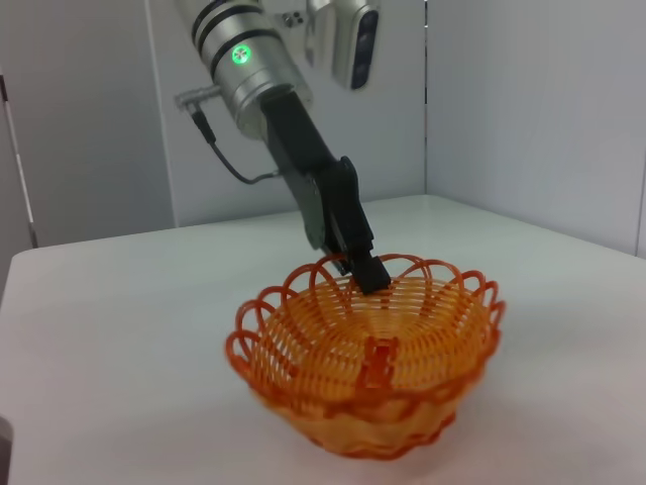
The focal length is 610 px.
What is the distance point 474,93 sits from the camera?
31.50 inches

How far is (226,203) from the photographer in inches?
32.77

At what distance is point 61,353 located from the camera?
0.463 metres

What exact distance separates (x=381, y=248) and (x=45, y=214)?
626mm

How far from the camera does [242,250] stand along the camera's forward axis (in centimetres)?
70.1

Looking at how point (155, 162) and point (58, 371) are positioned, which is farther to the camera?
point (155, 162)

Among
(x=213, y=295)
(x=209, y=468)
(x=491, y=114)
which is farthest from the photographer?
(x=491, y=114)

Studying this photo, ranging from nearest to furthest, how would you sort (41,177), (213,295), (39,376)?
(39,376) → (213,295) → (41,177)

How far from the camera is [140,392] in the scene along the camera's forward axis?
0.398m

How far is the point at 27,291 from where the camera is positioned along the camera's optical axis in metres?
0.603

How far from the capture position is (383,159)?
901 millimetres

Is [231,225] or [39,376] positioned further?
[231,225]

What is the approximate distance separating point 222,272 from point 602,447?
405 millimetres

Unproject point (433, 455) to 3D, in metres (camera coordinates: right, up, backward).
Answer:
(0.054, -0.109, -0.318)

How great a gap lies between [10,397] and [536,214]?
57.9 centimetres

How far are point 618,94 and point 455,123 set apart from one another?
0.269 meters

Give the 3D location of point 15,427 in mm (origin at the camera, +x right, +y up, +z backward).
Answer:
(-186, -109, -366)

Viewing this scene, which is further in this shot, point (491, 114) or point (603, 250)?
point (491, 114)

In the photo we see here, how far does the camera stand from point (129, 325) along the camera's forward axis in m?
0.506

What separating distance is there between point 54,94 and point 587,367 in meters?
0.856

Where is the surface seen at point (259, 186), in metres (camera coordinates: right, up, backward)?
(-0.096, 0.079, -0.842)

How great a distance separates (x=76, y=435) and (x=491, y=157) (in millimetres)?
603

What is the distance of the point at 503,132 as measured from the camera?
762mm
